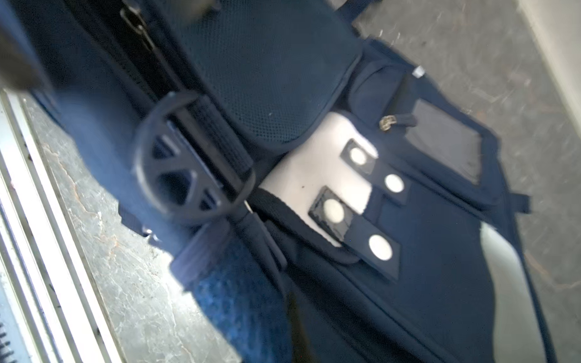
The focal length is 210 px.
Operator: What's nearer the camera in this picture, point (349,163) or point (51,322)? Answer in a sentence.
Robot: Depth-wise, of point (349,163) and point (51,322), the nearer is point (349,163).
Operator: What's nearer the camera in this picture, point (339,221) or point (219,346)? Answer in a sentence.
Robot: Depth-wise, of point (339,221) and point (219,346), the nearer is point (339,221).
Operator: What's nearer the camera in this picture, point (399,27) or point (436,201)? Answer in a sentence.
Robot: Depth-wise, of point (399,27) and point (436,201), the nearer is point (436,201).
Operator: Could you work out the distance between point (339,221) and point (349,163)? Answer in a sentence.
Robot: The straight-line distance between point (339,221) and point (349,163) is 5.2 centimeters.
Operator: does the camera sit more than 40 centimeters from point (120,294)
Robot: no
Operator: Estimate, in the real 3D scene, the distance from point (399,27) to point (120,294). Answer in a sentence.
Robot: The straight-line distance between point (399,27) and point (120,294) is 50.9 centimeters.
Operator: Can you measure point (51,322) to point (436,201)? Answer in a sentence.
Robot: Point (51,322) and point (436,201) sit about 44.8 centimeters from each other.
